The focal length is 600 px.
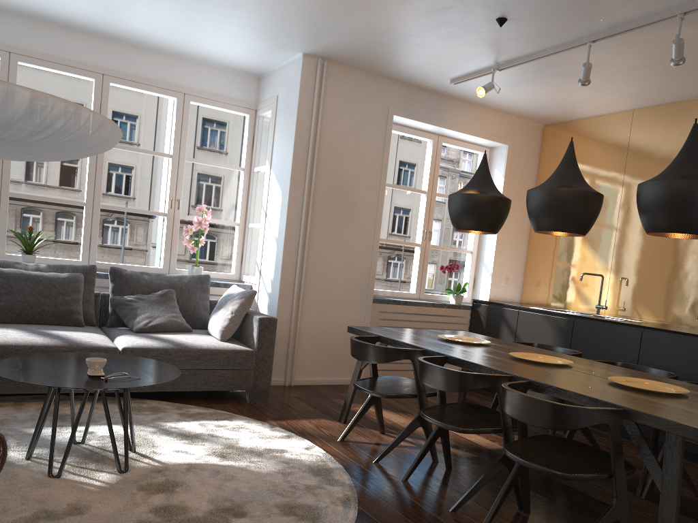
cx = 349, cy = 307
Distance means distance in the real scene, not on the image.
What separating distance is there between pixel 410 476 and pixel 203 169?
53.7 m

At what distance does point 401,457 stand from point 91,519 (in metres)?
1.80

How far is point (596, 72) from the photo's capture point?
15.3 feet

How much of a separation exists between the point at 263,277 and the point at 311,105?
5.07ft

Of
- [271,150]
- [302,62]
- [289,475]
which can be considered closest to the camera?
[289,475]

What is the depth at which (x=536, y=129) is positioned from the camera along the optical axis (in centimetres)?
636

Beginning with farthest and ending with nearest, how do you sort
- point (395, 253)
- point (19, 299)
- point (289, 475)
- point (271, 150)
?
1. point (395, 253)
2. point (271, 150)
3. point (19, 299)
4. point (289, 475)

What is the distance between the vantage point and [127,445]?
2910mm

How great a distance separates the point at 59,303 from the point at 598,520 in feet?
12.3

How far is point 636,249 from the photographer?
212 inches

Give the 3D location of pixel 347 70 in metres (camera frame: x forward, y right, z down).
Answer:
(5.19, -0.01, -2.04)

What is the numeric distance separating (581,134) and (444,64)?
1.92 m

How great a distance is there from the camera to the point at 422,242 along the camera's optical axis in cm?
608

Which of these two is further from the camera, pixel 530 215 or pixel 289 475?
pixel 530 215

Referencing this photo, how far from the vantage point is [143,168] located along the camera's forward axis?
54917 millimetres

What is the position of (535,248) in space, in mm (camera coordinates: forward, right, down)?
(6410, 1982, -623)

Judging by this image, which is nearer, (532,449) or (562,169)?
(532,449)

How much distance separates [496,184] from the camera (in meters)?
6.29

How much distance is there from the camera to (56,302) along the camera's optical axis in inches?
171

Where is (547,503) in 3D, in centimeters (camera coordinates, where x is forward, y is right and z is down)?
(310, 102, 101)

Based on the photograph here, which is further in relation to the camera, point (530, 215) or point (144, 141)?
point (144, 141)

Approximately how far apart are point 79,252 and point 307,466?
186 feet

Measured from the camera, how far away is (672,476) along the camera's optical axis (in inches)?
88.2
